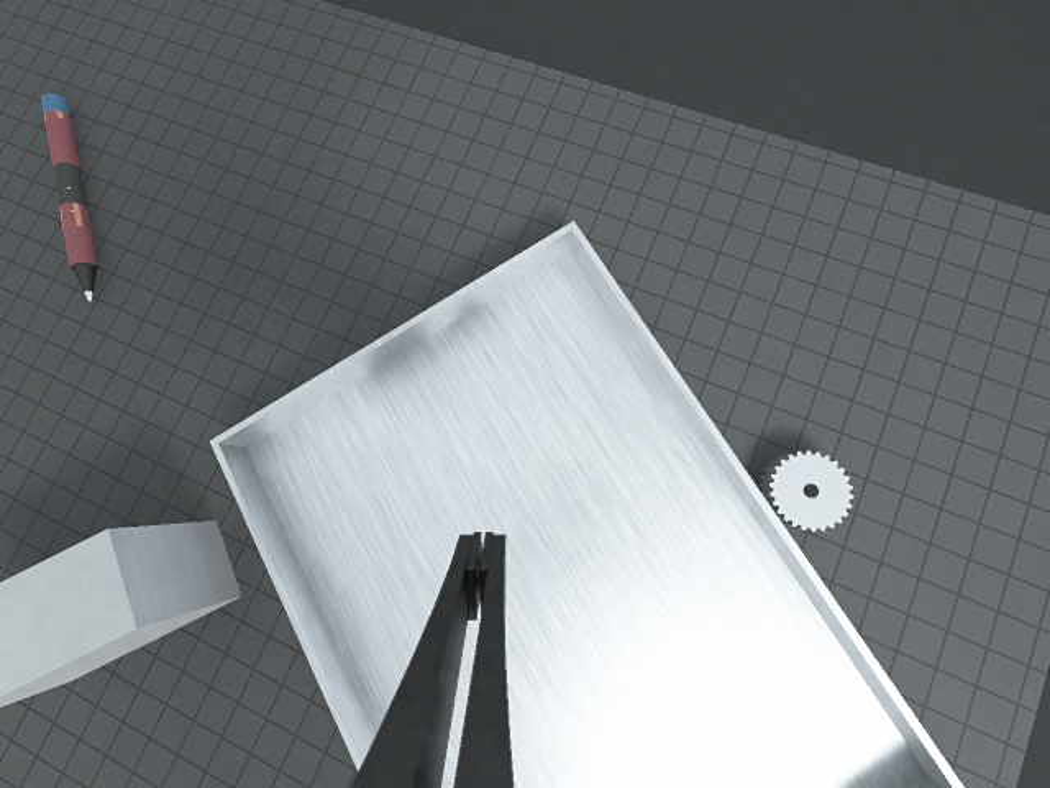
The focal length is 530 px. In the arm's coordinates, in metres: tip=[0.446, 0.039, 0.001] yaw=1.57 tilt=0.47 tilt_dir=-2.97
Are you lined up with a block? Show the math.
Block: pixel (107, 601)
Spot straight below the gripper: (517, 533)
Offset right in the image ≈ -0.137 m
Offset up in the image ≈ -0.021 m
Image right, in the arm's axes = (cos(yaw), sin(yaw)) = (cos(1.57), sin(1.57)) = (0.001, 1.000)
Image up, in the arm's axes = (-sin(yaw), cos(yaw)) = (-1.000, 0.001)
Move = offset right * image right + offset up * image up = -0.137 * (0.001, 1.000) + (-0.021) * (-1.000, 0.001) = (0.021, -0.137) m
Target = tip + move = (0.446, 0.039) + (0.021, -0.137) = (0.467, -0.098) m
Length of the move = sqrt(0.021^2 + (-0.137)^2) = 0.139 m
Lined up (within 0.02 m)? 0.139 >= 0.02, so no
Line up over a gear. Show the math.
Gear: pixel (819, 491)
Spot straight below the gripper: (517, 533)
Offset right in the image ≈ 0.121 m
Offset up in the image ≈ 0.018 m
Image right, in the arm's axes = (cos(yaw), sin(yaw)) = (cos(1.57), sin(1.57)) = (0.001, 1.000)
Image up, in the arm's axes = (-sin(yaw), cos(yaw)) = (-1.000, 0.001)
Move = offset right * image right + offset up * image up = 0.121 * (0.001, 1.000) + 0.018 * (-1.000, 0.001) = (-0.018, 0.121) m
Target = tip + move = (0.446, 0.039) + (-0.018, 0.121) = (0.428, 0.160) m
Length of the move = sqrt((-0.018)^2 + 0.121^2) = 0.122 m
Lined up already (within 0.02 m)? 0.122 >= 0.02, so no
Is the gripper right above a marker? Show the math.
Marker: pixel (71, 191)
Spot straight below the gripper: (517, 533)
Offset right in the image ≈ -0.234 m
Offset up in the image ≈ 0.170 m
Image right, in the arm's axes = (cos(yaw), sin(yaw)) = (cos(1.57), sin(1.57)) = (0.001, 1.000)
Image up, in the arm's axes = (-sin(yaw), cos(yaw)) = (-1.000, 0.001)
Move = offset right * image right + offset up * image up = -0.234 * (0.001, 1.000) + 0.170 * (-1.000, 0.001) = (-0.170, -0.234) m
Target = tip + move = (0.446, 0.039) + (-0.170, -0.234) = (0.276, -0.195) m
Length of the move = sqrt((-0.170)^2 + (-0.234)^2) = 0.289 m
Lined up (within 0.02 m)? 0.289 >= 0.02, so no
